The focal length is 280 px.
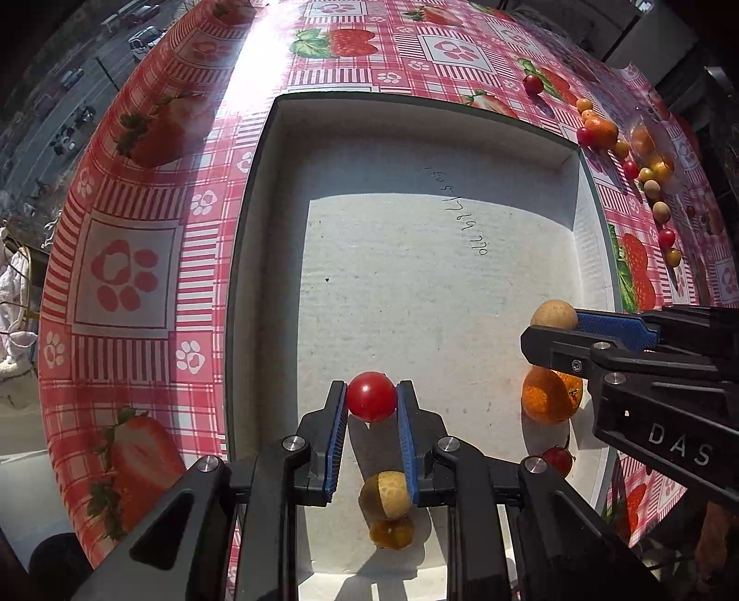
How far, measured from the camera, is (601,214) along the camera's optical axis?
0.429 feet

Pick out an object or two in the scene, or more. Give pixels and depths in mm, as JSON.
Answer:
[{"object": "small yellow-orange fruit", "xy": [391, 532], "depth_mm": 109}, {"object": "red cherry tomato", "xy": [372, 396], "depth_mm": 105}, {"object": "tan longan", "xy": [386, 495], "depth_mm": 108}, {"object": "white tray", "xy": [259, 259], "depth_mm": 133}]

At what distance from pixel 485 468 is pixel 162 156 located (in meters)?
0.243

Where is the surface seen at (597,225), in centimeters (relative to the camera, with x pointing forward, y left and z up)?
(13.6, -14.6, 5.8)

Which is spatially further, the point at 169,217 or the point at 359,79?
the point at 359,79

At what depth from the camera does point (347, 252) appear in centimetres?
14.4

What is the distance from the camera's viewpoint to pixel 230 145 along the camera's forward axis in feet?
0.495

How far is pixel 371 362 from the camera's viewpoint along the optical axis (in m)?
0.137

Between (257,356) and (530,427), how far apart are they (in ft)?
0.514

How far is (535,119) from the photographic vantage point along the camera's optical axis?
18.1cm

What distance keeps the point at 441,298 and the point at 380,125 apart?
4.43 inches

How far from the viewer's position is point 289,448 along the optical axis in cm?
7.5

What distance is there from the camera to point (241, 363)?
11.4cm

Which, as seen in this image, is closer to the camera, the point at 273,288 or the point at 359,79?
the point at 273,288

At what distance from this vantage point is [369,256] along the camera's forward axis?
0.144 m

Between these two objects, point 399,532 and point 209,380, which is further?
point 209,380

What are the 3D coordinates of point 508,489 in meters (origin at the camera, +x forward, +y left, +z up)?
(0.061, -0.037, -0.048)

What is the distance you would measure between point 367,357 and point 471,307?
0.061 meters
